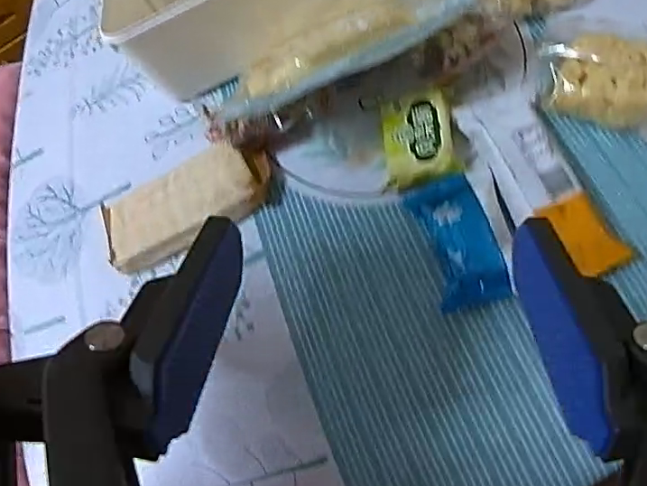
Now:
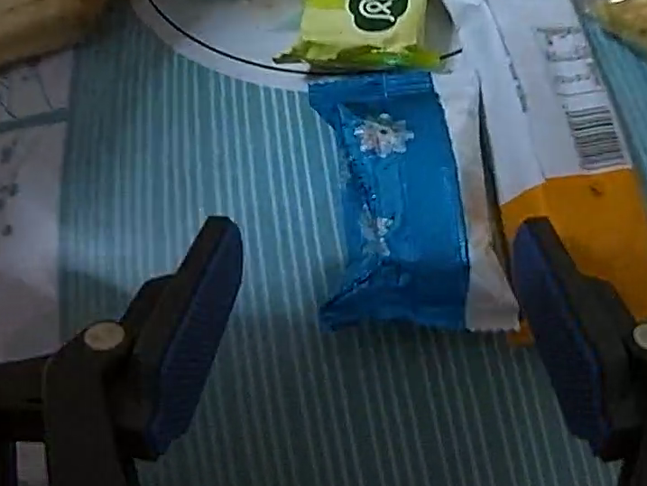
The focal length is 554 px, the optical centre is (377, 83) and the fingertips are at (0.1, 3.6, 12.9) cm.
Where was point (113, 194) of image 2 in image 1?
[310, 287]
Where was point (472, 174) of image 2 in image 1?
[497, 220]
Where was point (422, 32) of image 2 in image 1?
[453, 151]
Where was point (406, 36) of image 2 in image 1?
[445, 158]
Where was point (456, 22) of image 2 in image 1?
[470, 139]
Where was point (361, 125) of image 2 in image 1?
[434, 211]
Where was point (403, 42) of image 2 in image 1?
[445, 162]
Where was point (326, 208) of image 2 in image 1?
[429, 258]
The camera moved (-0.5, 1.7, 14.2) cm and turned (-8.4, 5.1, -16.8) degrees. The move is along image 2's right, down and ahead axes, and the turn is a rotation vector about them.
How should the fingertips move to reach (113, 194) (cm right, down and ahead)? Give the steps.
Same point in image 1: (310, 287)
Lens distortion: too large to triangulate
Estimated depth ≈ 15.6 cm
Right of the camera ≈ -8.2 cm
Down from the camera ≈ 3.5 cm
Offset = (right, down, depth) - fingertips = (-8.2, 3.5, 15.6) - (0.1, 3.6, 12.9) = (-8.3, -0.1, 2.7) cm
If I closed now, would that point be between the fingertips? no
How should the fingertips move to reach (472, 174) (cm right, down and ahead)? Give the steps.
Same point in image 1: (497, 220)
Lens distortion: small
Without the rotation = (497, 220) rotated by (8.4, -5.1, 16.8) degrees = (413, 157)
Parallax in x = 413 - 472 = -59 px
Pixels from centre = 413 - 377 = 36 px
Depth = (focal length · move right - pixels from centre · move ahead) / parallax = (554 · (-0.5) - 36 · 14.2) / (-59) = (-277 - 511.2) / (-59) = -788.2 / (-59) = 13.4 cm
Right of the camera = (x - centre x) · depth / focal length = (472 - 377) · 13.4 / 554 = 2.3 cm
Down from the camera = (y - centre y) · depth / focal length = (174 - 83) · 13.4 / 554 = 2.2 cm
Offset = (right, down, depth) - fingertips = (2.3, 2.2, 13.4) - (0.1, 3.6, 12.9) = (2.2, -1.4, 0.5) cm
If I closed now, would that point be between the fingertips? maybe
